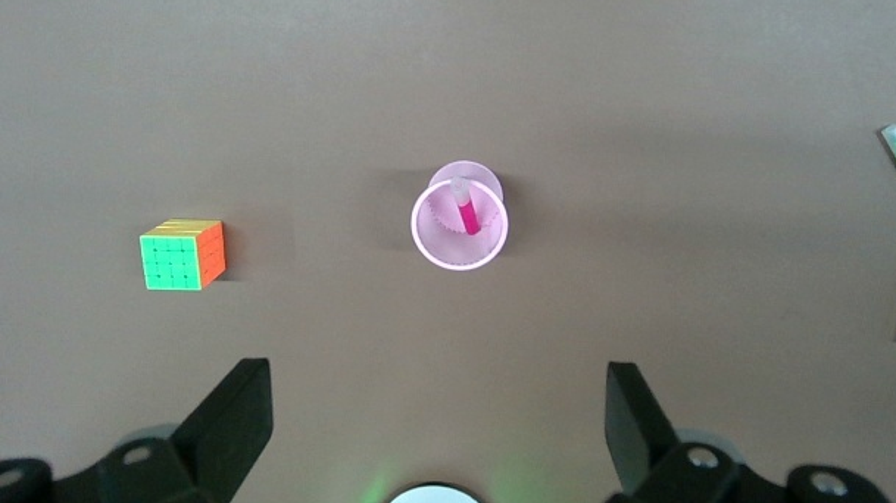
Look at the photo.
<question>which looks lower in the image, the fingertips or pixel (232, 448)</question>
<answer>pixel (232, 448)</answer>
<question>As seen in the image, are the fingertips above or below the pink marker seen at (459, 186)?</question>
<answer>below</answer>
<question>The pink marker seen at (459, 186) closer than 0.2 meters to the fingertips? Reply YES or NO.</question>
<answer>NO</answer>
